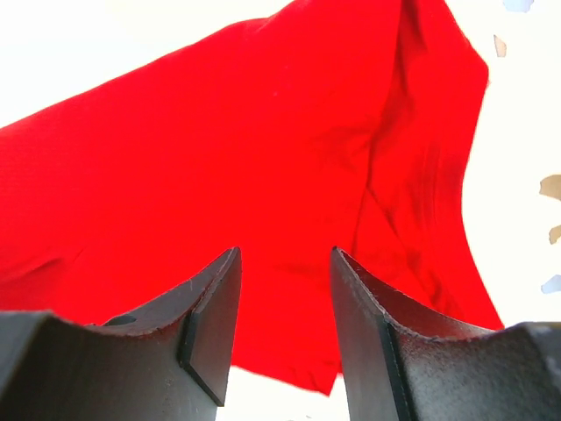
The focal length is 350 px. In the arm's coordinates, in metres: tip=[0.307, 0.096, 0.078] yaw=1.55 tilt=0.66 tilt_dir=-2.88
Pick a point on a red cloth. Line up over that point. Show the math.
Red cloth: at (308, 129)
Where the gripper would land: (305, 223)
Offset right in the image ≈ 0.003 m
Offset up in the image ≈ 0.054 m
Image right, in the arm's axes = (cos(yaw), sin(yaw)) = (cos(1.55), sin(1.55)) = (0.021, 1.000)
Image up, in the arm's axes = (-sin(yaw), cos(yaw)) = (-1.000, 0.021)
Move = offset right × image right + offset up × image up = 0.003 × (0.021, 1.000) + 0.054 × (-1.000, 0.021) = (-0.054, 0.004) m
Target = tip + move = (0.307, 0.096) + (-0.054, 0.004) = (0.253, 0.100) m
Length of the move = √((-0.054)² + 0.004²) = 0.054 m
Lined up already (within 0.02 m)? 0.054 ≥ 0.02, so no
